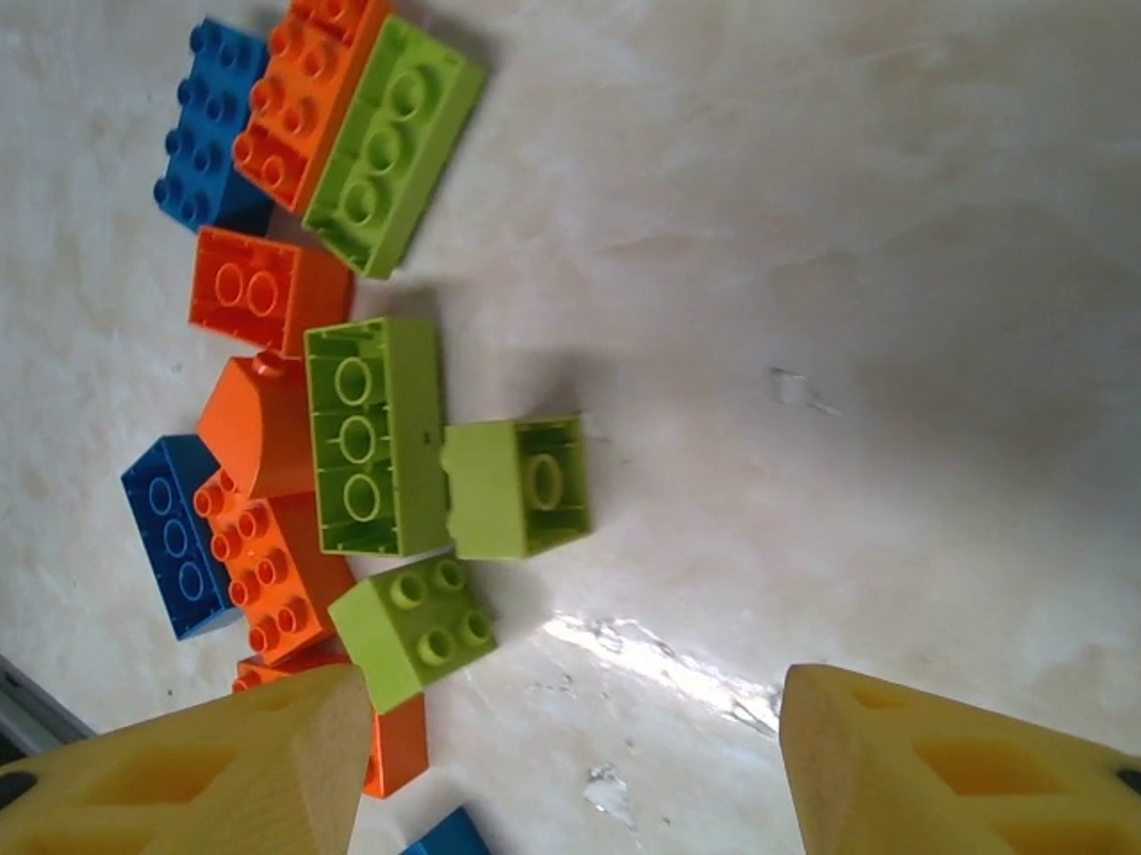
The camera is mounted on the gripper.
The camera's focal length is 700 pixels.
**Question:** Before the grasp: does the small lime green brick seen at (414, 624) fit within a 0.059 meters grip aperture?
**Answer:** yep

